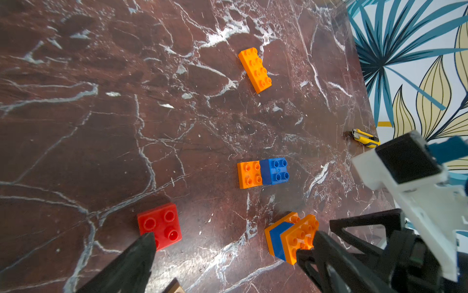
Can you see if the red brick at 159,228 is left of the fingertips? Yes.
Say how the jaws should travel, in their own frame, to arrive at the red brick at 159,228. Left: 0.065 m, then down: 0.037 m, then forward: 0.036 m.
